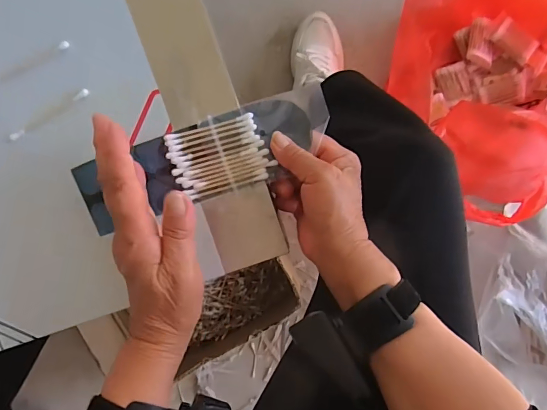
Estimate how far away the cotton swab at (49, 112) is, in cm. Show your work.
Edges: (9, 141), (88, 89)
Actual span ≈ 7.6 cm
Apparent span = √((88 − 9)² + (141 − 89)²) = 95 px
Focal length ≈ 400 px
Distance from the camera = focal length × actual span ÷ apparent span = 400 × 7.6 ÷ 95 = 32.0 cm
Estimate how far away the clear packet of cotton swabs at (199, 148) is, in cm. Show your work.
Edges: (85, 204), (328, 116)
Actual span ≈ 21.3 cm
Apparent span = √((328 − 85)² + (204 − 116)²) = 258 px
Distance from the camera = focal length × actual span ÷ apparent span = 400 × 21.3 ÷ 258 = 33.0 cm
